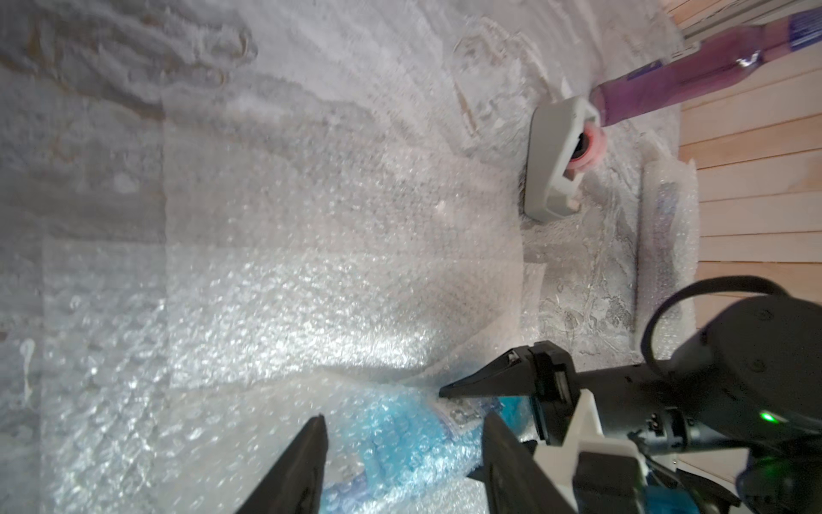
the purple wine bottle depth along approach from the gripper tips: 28.0cm
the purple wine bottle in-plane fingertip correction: right: 31.5cm; up: 12.7cm
